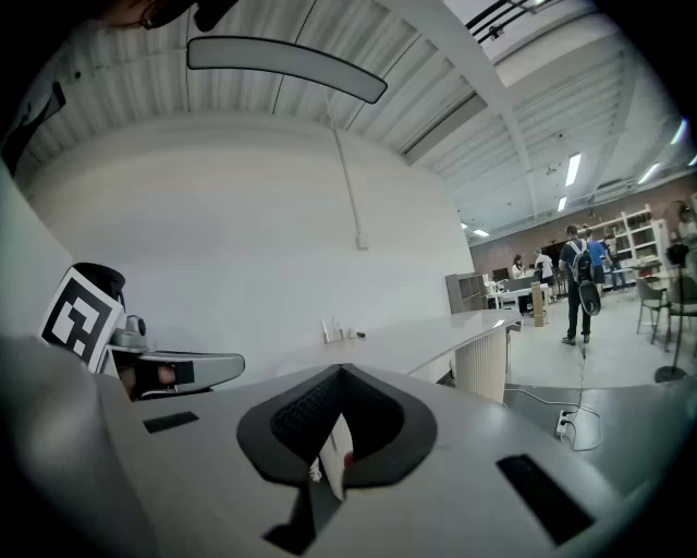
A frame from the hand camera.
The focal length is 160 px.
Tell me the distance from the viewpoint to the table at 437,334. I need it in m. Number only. 0.655
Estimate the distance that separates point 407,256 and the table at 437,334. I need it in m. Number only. 0.755
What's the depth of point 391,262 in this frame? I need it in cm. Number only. 117.1
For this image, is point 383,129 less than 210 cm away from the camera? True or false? true
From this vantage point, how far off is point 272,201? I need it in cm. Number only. 83.4
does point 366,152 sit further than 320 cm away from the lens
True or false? false
